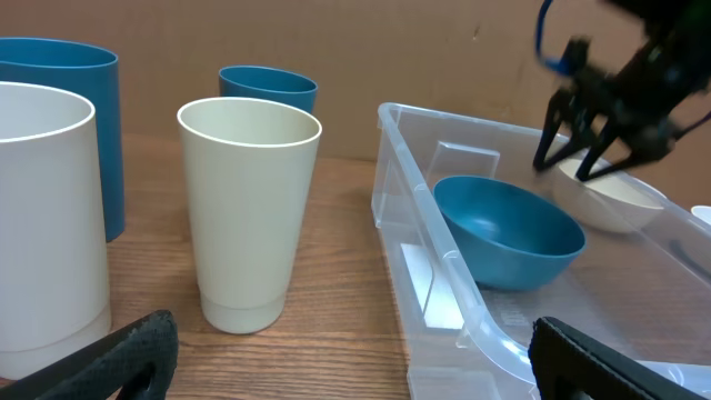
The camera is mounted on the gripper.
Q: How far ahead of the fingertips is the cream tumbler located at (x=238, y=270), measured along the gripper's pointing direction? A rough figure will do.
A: 0.13 m
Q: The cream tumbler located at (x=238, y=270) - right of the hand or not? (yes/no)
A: No
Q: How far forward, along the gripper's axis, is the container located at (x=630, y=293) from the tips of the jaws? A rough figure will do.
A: 0.22 m
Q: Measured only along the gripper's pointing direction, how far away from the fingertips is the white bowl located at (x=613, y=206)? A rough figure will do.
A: 0.28 m
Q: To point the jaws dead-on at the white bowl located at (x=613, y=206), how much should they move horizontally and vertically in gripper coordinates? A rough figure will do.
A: 0.28 m right, 0.11 m down
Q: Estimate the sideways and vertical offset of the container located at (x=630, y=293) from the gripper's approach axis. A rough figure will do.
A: 0.28 m right, 0.17 m down
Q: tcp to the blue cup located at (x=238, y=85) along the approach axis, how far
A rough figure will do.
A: 0.24 m
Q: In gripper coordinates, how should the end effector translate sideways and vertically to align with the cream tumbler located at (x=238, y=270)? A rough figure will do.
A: 0.08 m left, 0.08 m down
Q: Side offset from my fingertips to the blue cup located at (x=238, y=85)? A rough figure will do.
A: 0.10 m left
